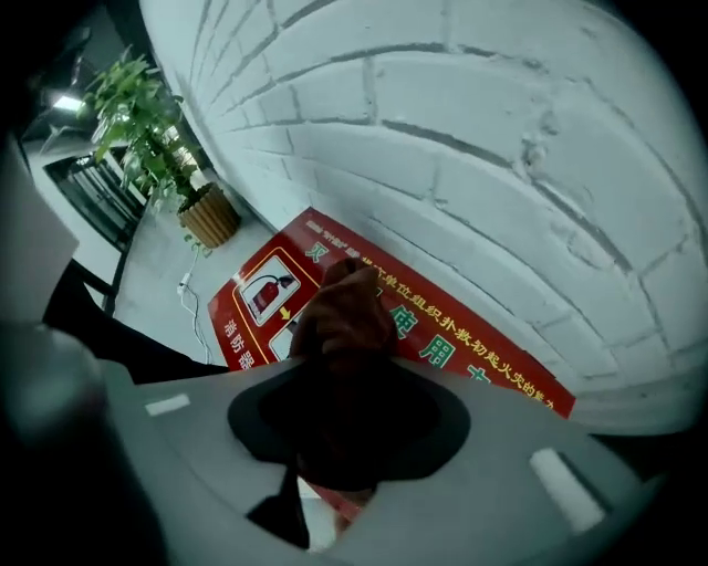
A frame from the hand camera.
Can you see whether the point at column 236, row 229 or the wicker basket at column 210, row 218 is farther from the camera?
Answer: The point at column 236, row 229
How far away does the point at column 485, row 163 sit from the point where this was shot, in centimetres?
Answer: About 8cm
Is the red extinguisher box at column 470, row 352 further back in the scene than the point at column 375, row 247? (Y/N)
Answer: N
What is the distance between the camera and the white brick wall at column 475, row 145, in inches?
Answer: About 3in
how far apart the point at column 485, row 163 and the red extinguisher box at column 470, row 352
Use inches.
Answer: About 5in
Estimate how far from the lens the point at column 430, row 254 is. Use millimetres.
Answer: About 186mm
